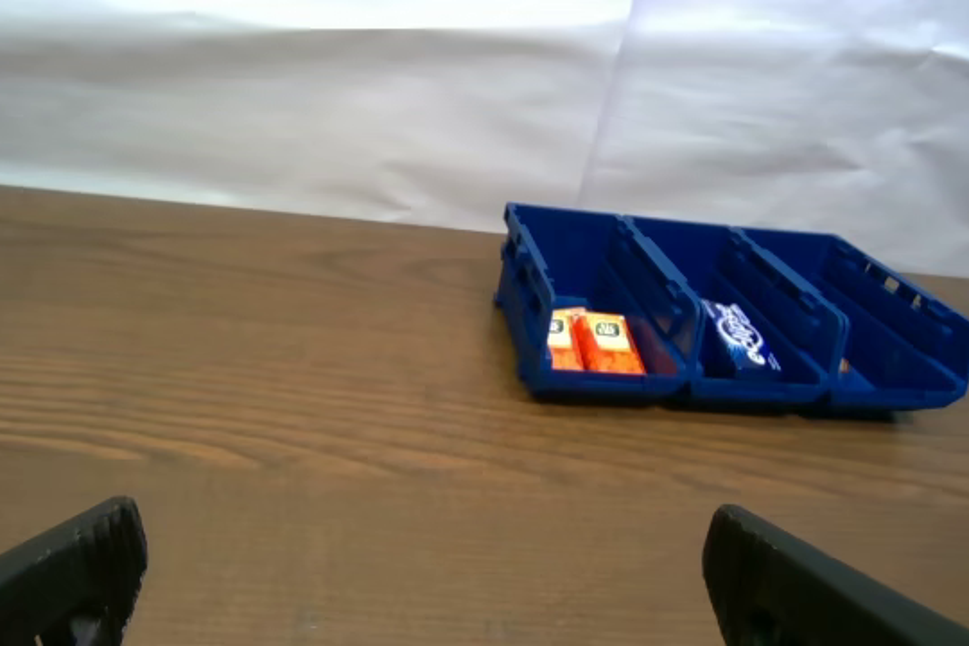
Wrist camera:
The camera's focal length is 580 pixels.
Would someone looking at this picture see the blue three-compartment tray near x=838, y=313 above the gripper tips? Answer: Yes.
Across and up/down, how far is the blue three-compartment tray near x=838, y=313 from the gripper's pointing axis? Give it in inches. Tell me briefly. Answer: Go 10.2 inches right and 3.4 inches down.
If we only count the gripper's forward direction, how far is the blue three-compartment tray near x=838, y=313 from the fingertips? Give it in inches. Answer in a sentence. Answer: The forward offset of the blue three-compartment tray near x=838, y=313 from the gripper's fingertips along the gripper's axis is 11.2 inches.
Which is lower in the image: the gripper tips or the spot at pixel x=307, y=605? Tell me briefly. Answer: The spot at pixel x=307, y=605 is lower in the image.
